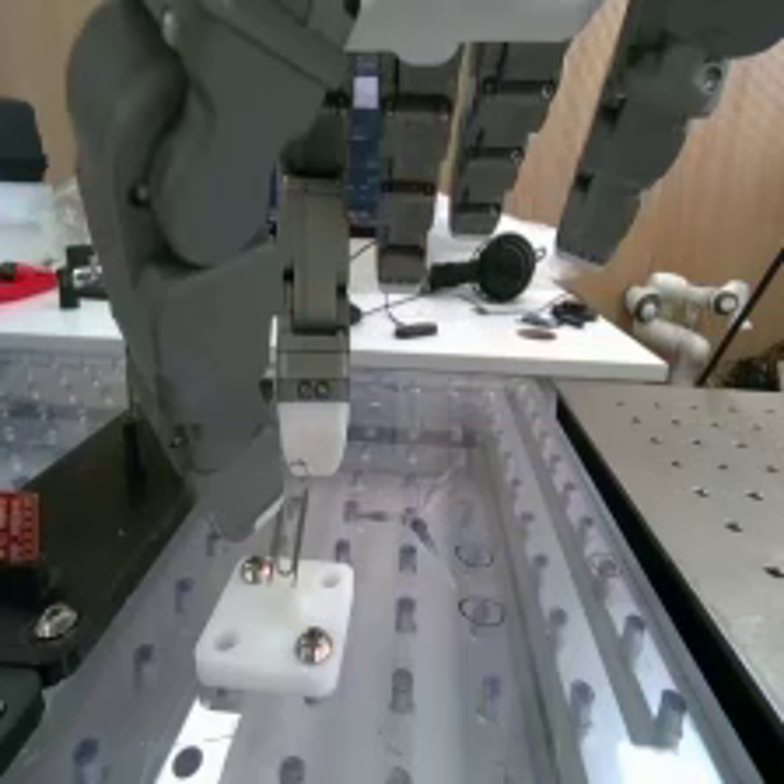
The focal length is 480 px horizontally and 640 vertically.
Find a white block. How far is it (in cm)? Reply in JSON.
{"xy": [250, 642], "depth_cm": 13.3}
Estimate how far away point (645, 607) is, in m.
0.16
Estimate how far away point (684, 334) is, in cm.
226.1
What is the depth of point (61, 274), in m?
0.79
